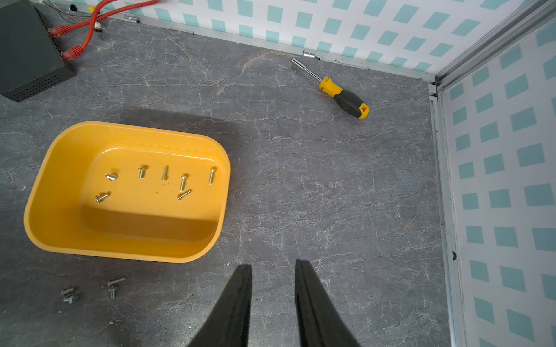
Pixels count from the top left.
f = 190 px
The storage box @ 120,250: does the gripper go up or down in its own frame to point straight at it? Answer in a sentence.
In the tool frame, pointing straight at the storage box @ 120,250 requires the gripper to move down.
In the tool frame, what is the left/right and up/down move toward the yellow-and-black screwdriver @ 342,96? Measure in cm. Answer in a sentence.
Move the gripper 13.2 cm to the right and 3.5 cm up.
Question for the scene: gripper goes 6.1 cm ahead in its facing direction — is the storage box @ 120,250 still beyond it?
Yes
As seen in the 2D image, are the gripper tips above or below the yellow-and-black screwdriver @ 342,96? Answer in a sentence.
The gripper tips appear below the yellow-and-black screwdriver @ 342,96 in the 2D image.
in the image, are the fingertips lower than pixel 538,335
No.
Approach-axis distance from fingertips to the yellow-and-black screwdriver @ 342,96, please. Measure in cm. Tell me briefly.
34.4 cm along the approach axis.
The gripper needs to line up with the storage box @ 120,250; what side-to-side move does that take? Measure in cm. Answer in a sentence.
My estimate is 20.5 cm to the left.
